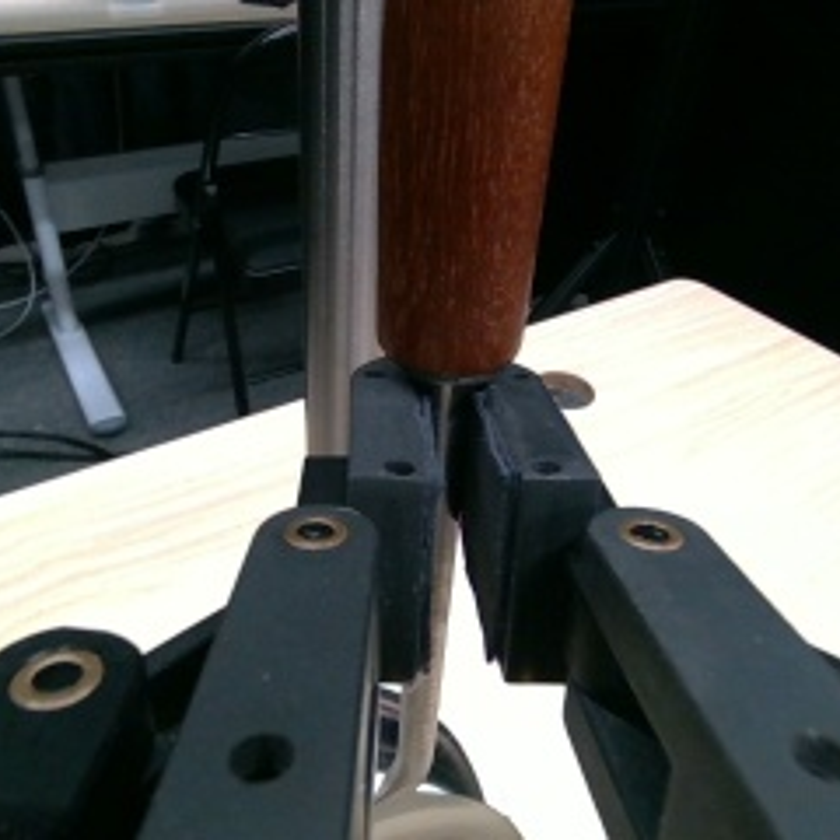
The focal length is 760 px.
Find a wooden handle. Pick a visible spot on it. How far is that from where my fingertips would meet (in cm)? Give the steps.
Where the fingertips would meet: at (456, 434), depth: about 11.2 cm
Wooden handle: at (474, 50), depth: about 8.0 cm
Forward = object depth - fingertip depth = 8.0 - 11.2 = -3.2 cm
Right of the fingertips: about -0.1 cm
Down from the fingertips: about -4.1 cm
Straight-line distance = sqrt(forward^2 + right^2 + down^2) = sqrt((-3.2)^2 + (-0.1)^2 + (-4.1)^2) = 5.2 cm
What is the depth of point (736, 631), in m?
0.06
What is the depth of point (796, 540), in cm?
47.5
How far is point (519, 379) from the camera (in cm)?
10.3
